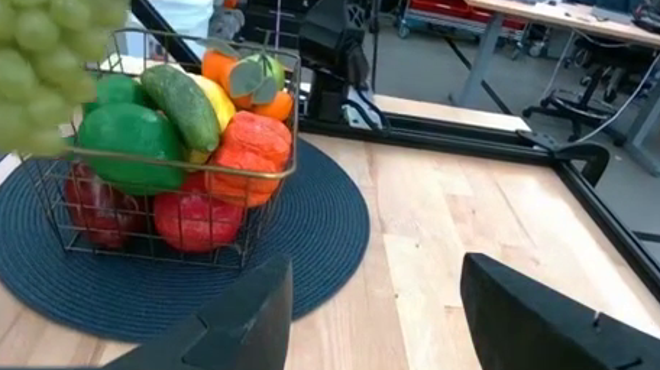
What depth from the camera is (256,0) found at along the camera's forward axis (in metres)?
3.459

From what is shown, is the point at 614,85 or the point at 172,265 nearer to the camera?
the point at 172,265

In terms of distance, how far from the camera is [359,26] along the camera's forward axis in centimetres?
60.7

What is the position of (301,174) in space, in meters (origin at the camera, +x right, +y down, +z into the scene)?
(-0.034, -0.013, 0.569)

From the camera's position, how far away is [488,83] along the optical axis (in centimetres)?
344.9

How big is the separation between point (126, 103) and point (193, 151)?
7.0 cm

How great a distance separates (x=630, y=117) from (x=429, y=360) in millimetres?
3389

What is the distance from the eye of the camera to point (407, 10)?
395.3 cm

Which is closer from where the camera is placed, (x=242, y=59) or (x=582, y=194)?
(x=242, y=59)

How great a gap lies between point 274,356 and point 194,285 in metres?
0.336

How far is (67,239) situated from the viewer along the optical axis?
417mm

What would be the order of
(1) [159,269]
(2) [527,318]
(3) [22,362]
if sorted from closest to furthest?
(2) [527,318] < (3) [22,362] < (1) [159,269]

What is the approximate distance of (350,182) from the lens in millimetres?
575

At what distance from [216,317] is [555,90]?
366.7cm

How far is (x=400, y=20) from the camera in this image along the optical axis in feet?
13.200

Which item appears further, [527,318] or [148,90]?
[148,90]

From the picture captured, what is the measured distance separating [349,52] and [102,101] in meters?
0.332

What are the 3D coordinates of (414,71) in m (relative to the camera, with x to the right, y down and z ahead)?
(0.614, -0.824, 3.398)

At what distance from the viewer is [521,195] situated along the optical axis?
630 mm

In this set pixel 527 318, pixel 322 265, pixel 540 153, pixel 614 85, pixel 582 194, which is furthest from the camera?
pixel 614 85

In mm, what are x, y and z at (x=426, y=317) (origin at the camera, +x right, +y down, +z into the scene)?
(87, 120, 422)

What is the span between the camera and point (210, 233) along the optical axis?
0.395 meters

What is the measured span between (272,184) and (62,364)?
195mm
